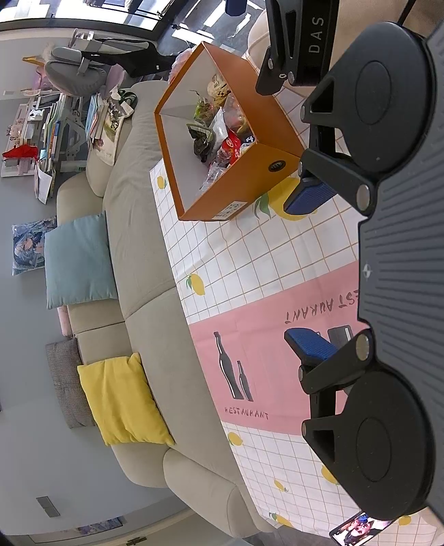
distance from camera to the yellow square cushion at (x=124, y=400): 0.969 metres
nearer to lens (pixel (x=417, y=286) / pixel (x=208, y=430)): pixel (x=417, y=286)
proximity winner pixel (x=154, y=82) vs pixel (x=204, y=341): pixel (x=204, y=341)
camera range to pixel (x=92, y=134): 1.005 metres
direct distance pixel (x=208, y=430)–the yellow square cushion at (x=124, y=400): 0.487 metres
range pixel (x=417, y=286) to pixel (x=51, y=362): 1.558 metres
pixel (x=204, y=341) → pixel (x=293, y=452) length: 0.361 metres
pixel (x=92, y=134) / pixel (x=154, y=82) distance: 0.400 metres
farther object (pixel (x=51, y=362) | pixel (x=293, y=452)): pixel (x=51, y=362)
